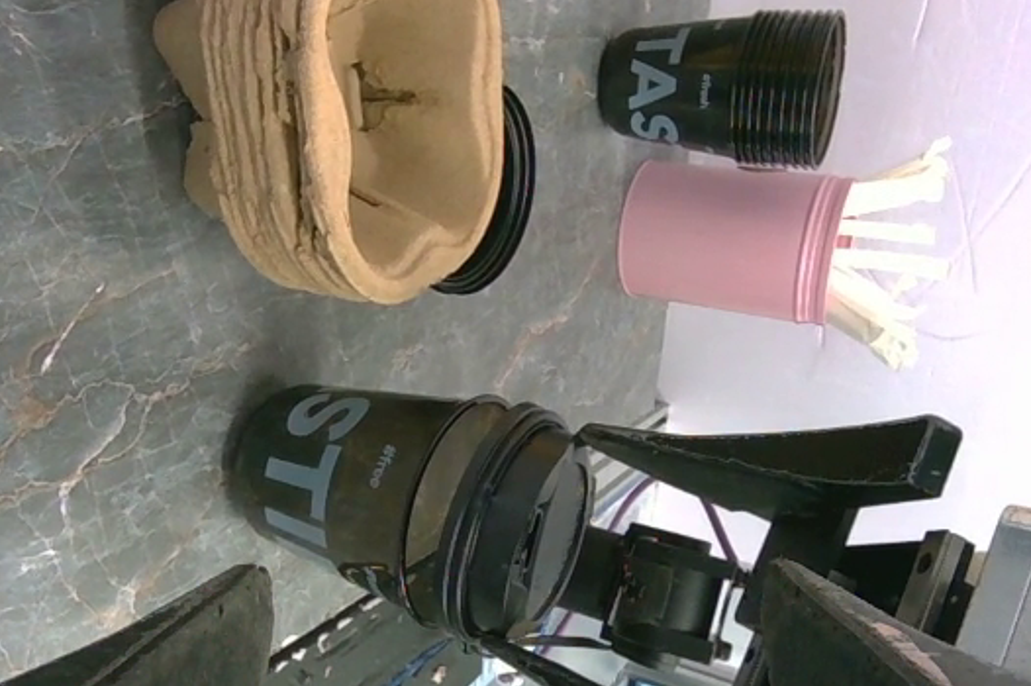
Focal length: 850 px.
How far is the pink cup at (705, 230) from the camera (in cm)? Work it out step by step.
True size: about 15.1 cm
Edges: (624, 217), (831, 251)
Size in pixels = sqrt((831 - 624)^2 + (251 - 217)^2) = 210 px
Depth = focal length * true size / size in pixels = 850 * 15.1 / 210 = 61.1 cm
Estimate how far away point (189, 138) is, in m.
0.28
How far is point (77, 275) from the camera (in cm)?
25.3
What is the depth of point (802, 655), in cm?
12.4
